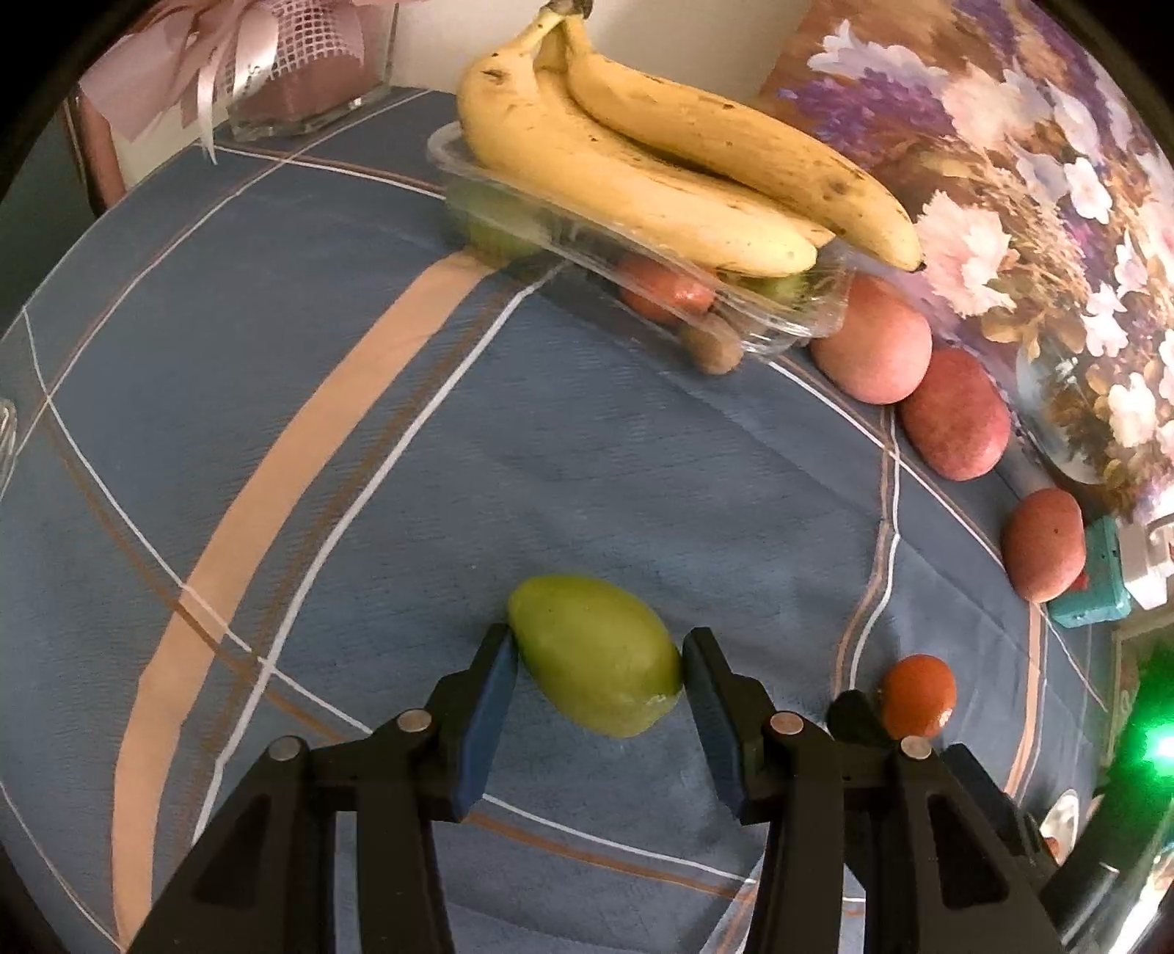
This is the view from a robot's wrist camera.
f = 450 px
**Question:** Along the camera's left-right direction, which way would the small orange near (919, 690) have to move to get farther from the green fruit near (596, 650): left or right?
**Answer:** right

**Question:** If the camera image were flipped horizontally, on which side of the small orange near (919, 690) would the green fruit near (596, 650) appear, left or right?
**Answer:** right

